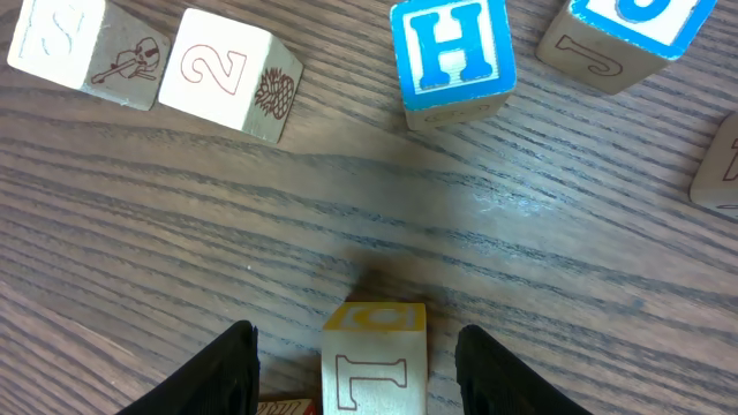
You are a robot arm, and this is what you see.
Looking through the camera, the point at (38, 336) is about 16 centimeters away.
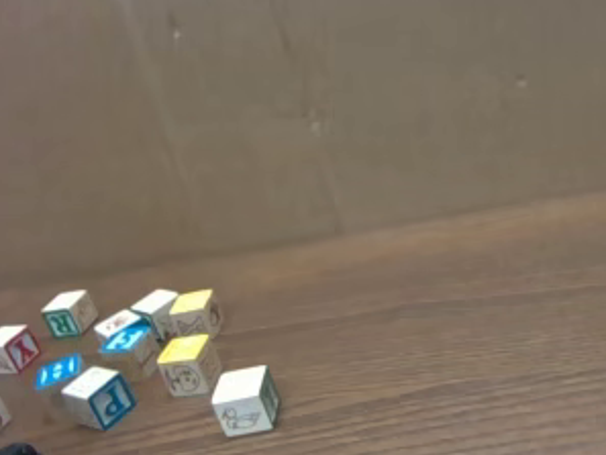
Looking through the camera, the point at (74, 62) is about 66 centimeters away.
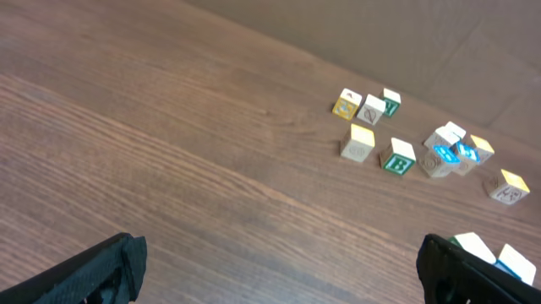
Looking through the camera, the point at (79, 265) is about 7 centimeters away.
